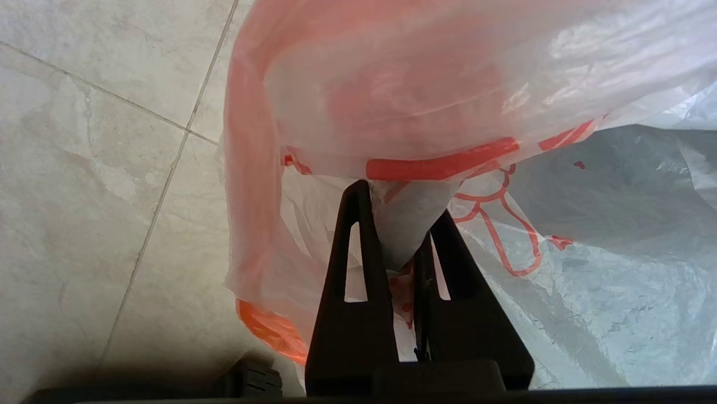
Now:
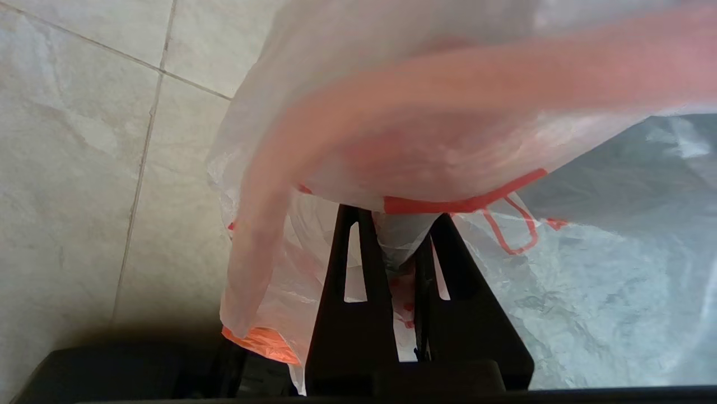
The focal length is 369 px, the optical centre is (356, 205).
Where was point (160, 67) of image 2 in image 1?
[187, 127]
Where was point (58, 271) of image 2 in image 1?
[56, 307]
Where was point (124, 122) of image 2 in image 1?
[145, 173]
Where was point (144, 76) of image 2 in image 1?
[171, 134]
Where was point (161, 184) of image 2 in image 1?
[172, 231]
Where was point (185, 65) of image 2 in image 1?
[210, 127]
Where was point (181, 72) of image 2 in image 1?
[206, 132]
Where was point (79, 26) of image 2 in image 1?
[118, 88]
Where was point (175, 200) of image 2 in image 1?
[183, 247]
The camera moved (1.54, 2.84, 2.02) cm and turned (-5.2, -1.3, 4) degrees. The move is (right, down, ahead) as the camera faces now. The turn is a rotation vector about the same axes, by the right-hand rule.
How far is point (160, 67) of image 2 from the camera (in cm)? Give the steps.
Same point in image 1: (187, 127)
Lens distortion: small
With the camera's turn undone = (187, 127) rotated by (5.2, 1.3, -4) degrees = (187, 104)
Shift in y = 104 − 67 = 37 px
Pixels from centre = 104 − 205 = -101 px
Depth = (focal length × move down − pixels from centre × move ahead) / shift = (369 × 2.84 − (-101) × 2.02) / 37 = (1047.96 − (-204.02)) / 37 = 1251.98 / 37 = 33.8 cm
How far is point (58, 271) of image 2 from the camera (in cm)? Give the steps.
Same point in image 1: (56, 307)
Lens distortion: small
With the camera's turn undone = (56, 307) rotated by (5.2, 1.3, -4) degrees = (83, 290)
Shift in x = 83 − 58 = 25 px
Pixels from centre = 83 − 356 = -273 px
Depth = (focal length × move right − pixels from centre × move ahead) / shift = (369 × 1.54 − (-273) × 2.02) / 25 = (568.26 − (-551.46)) / 25 = 1119.72 / 25 = 44.8 cm
